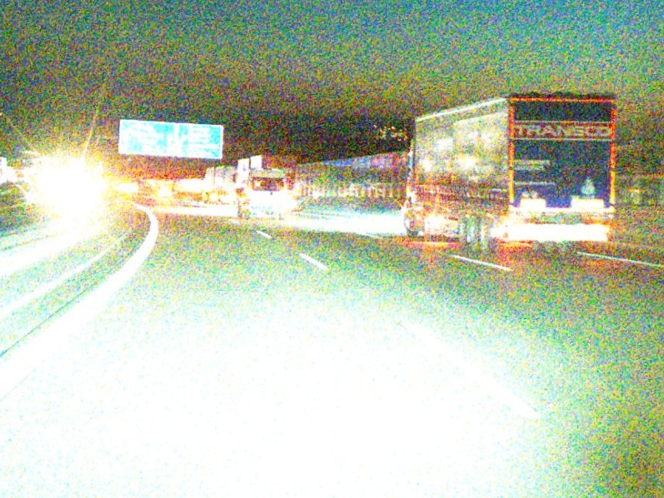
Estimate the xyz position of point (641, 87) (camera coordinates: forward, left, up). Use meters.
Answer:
(30.61, -7.03, 3.50)

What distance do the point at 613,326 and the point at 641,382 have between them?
15.7 feet

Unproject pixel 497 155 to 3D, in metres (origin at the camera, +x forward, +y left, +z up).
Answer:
(33.19, -4.07, 2.22)

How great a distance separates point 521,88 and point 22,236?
13948 mm

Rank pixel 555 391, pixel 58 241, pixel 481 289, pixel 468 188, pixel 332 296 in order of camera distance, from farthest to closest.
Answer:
pixel 468 188
pixel 58 241
pixel 481 289
pixel 332 296
pixel 555 391

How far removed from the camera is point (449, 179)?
3950cm

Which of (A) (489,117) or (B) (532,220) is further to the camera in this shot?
(A) (489,117)

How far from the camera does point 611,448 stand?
823cm

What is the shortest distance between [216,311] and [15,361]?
5519 mm

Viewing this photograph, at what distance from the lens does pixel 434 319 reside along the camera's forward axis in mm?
16448

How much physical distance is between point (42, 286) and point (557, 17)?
1539cm

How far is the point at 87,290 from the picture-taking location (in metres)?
20.7

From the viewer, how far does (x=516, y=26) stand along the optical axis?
3054 cm

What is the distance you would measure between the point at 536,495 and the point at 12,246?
47.3ft

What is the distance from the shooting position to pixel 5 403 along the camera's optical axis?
969 centimetres

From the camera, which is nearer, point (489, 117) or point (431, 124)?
point (489, 117)

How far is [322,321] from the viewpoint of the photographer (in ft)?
52.9

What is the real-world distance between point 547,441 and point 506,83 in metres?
23.2

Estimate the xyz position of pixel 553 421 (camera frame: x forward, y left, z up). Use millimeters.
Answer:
(9091, -1480, -1099)

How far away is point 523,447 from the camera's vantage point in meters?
8.22

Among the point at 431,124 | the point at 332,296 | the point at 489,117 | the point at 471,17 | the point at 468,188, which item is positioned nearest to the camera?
the point at 332,296

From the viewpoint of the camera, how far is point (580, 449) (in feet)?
26.9
